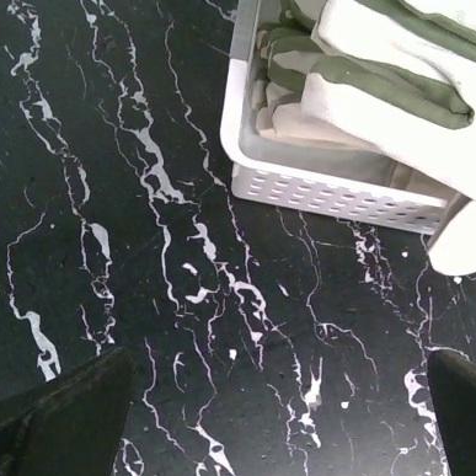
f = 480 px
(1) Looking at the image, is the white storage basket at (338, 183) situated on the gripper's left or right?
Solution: right
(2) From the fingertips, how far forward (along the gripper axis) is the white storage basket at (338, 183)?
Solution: around 16.1 cm
